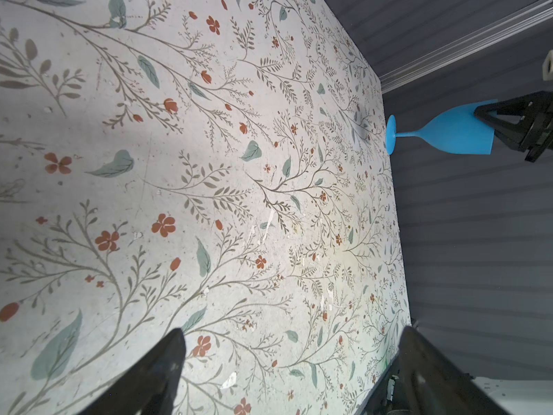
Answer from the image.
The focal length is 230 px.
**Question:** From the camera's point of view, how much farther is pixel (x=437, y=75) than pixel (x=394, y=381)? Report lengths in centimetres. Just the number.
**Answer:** 24.2

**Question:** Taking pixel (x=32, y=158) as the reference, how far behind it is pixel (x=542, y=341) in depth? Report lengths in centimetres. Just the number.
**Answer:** 36.4

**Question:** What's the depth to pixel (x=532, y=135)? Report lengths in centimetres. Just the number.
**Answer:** 29.3

